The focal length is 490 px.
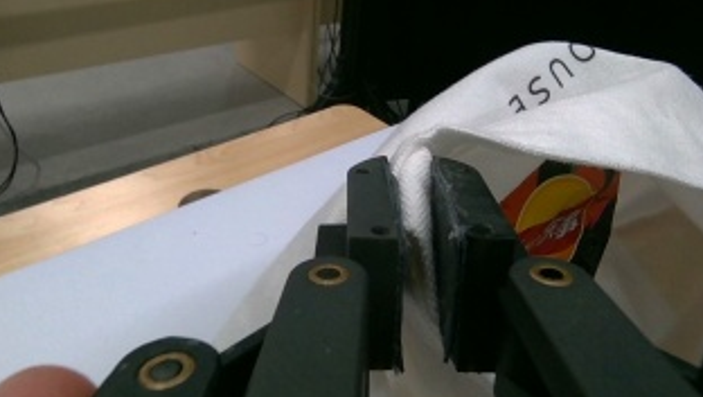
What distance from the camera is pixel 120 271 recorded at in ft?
1.162

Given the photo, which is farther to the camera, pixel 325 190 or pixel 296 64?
pixel 296 64

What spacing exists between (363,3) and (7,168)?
1.190 meters

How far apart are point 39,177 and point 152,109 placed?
0.519m

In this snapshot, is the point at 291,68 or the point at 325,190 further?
the point at 291,68

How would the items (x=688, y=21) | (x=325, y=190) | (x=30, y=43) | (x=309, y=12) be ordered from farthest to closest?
1. (x=309, y=12)
2. (x=30, y=43)
3. (x=688, y=21)
4. (x=325, y=190)

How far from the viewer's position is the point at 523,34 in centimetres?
121.0

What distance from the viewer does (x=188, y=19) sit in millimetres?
1539

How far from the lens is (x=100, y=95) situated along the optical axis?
6.540ft

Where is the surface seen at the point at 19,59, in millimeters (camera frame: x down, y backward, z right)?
(-363, -1279, -868)

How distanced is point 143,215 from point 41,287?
110mm

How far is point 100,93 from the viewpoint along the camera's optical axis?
2.004 meters

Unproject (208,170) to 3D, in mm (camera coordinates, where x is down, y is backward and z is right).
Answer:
(-28, -492, -143)

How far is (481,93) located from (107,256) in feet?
1.068

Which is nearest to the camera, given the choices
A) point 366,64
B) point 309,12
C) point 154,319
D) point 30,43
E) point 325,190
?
point 154,319

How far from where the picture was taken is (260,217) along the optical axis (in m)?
0.412

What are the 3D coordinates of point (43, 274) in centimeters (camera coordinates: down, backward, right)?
(5.3, -34.7, -21.6)

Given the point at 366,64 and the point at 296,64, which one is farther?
the point at 296,64

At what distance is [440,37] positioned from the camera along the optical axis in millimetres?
1423

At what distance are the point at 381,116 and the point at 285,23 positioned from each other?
53.6cm

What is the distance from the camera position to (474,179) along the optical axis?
0.097 metres

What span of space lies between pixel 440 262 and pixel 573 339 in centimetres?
3.2

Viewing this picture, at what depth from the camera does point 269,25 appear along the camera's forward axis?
1.756 metres
